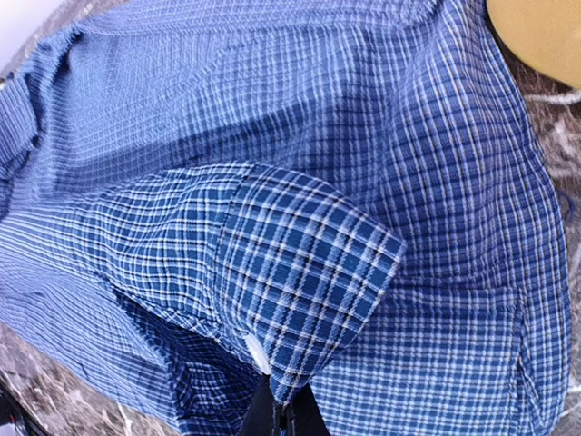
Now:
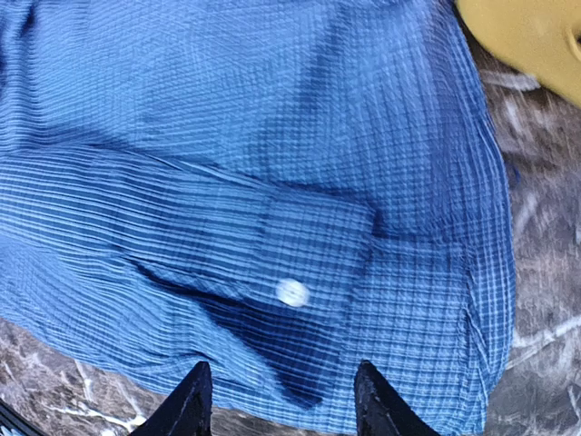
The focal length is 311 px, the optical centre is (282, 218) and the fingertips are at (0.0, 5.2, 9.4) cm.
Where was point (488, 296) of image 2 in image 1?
[543, 341]
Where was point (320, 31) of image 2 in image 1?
[343, 62]
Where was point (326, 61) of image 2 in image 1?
[353, 94]
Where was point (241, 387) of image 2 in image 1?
out of view
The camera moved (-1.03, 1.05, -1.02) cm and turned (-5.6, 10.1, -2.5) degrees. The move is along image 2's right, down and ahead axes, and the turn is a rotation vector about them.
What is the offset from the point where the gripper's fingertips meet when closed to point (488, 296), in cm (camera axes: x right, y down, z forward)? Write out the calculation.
Match in image 1: (543, 341)
Lens distortion: too large to triangulate
Estimated depth ≈ 14.0 cm
Right of the camera ≈ 11.2 cm
Down from the camera ≈ 4.3 cm
Offset = (right, down, depth) - fingertips = (11.2, 4.3, 14.0) - (0.0, 5.2, 9.4) = (11.2, -0.9, 4.6) cm
Is that point where the fingertips would close? no
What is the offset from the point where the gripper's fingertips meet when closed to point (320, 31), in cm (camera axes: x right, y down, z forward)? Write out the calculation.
Match in image 1: (343, 62)
Lens distortion: too large to triangulate
Estimated depth ≈ 15.2 cm
Right of the camera ≈ 2.1 cm
Down from the camera ≈ -10.5 cm
Offset = (right, down, depth) - fingertips = (2.1, -10.5, 15.2) - (0.0, 5.2, 9.4) = (2.1, -15.7, 5.8) cm
Is that point where the fingertips would close? no
